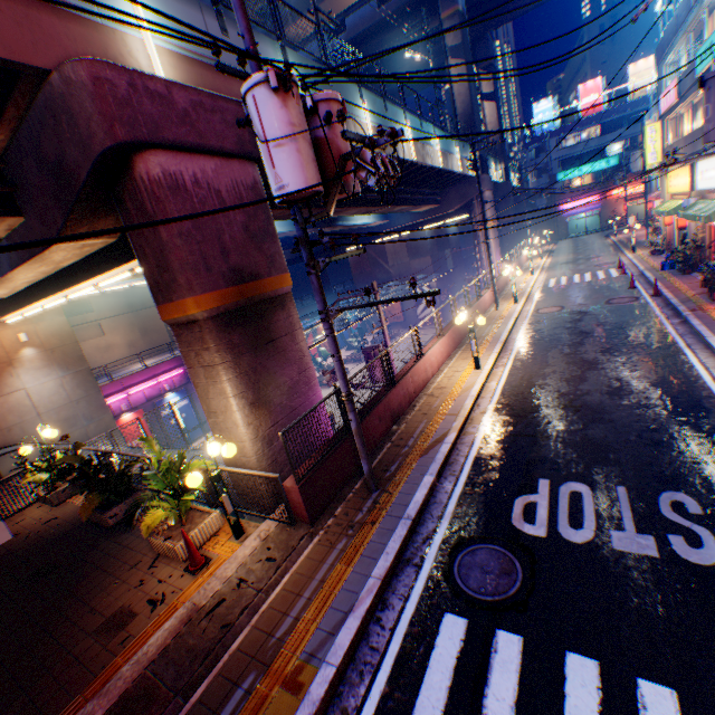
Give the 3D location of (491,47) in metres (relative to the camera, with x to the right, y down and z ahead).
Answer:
(15.02, -34.88, 40.22)

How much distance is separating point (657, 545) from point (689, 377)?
6576 mm

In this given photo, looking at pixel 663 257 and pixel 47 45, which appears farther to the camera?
pixel 663 257

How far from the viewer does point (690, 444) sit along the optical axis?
7.31 metres

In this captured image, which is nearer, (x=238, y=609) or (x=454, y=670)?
(x=454, y=670)

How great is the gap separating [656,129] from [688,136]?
24.3 feet

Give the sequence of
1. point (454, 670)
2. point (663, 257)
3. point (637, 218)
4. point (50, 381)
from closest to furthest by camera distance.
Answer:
point (454, 670) < point (50, 381) < point (663, 257) < point (637, 218)

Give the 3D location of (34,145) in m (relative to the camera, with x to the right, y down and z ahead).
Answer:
(-6.50, -4.25, 7.18)

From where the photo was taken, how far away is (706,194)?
17094 mm

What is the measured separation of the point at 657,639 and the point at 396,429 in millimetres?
6816

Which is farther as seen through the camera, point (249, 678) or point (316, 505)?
point (316, 505)

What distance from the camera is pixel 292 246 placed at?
40.9 m

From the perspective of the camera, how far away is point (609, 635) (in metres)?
4.51

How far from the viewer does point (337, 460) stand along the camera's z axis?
27.3ft

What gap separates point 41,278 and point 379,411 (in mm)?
12185

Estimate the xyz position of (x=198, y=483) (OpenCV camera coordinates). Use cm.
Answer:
(-296, 233, 664)

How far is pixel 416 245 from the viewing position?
153 feet

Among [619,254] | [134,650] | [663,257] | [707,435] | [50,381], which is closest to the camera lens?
[134,650]

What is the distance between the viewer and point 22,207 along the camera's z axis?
27.1 ft

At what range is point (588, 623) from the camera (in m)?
4.69

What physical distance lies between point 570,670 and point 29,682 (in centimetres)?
776

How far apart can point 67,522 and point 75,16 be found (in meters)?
11.6

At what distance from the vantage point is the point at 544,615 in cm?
492
